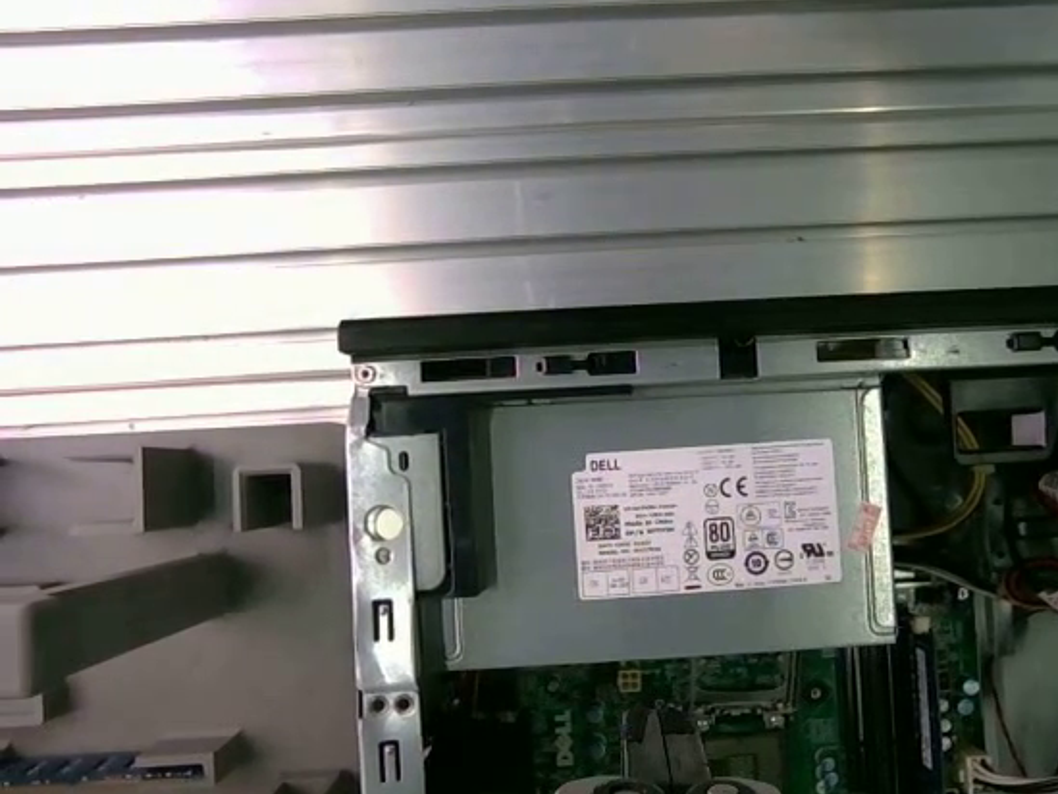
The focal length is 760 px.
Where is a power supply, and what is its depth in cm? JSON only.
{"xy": [665, 525], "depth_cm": 22.4}
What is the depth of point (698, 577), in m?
0.223
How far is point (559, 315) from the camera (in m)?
0.215
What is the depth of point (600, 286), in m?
0.387
